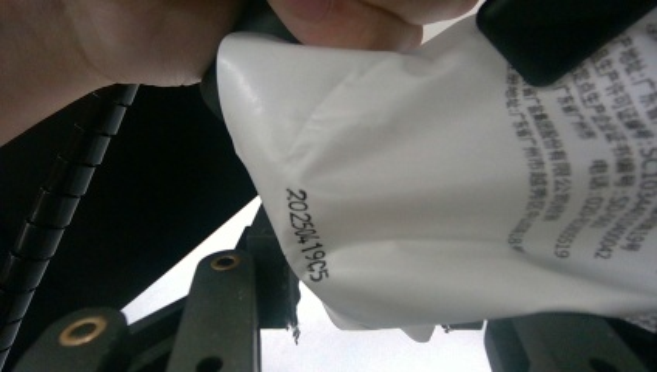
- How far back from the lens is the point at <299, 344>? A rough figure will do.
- Roughly 26 cm.
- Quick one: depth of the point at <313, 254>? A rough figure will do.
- Roughly 7 cm.
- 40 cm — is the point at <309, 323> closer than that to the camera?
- Yes.
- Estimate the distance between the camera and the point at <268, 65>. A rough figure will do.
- Roughly 6 cm.
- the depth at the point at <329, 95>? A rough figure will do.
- Roughly 6 cm.
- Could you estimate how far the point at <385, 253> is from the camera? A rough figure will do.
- Roughly 6 cm.
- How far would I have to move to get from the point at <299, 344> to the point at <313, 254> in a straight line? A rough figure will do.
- Roughly 22 cm.
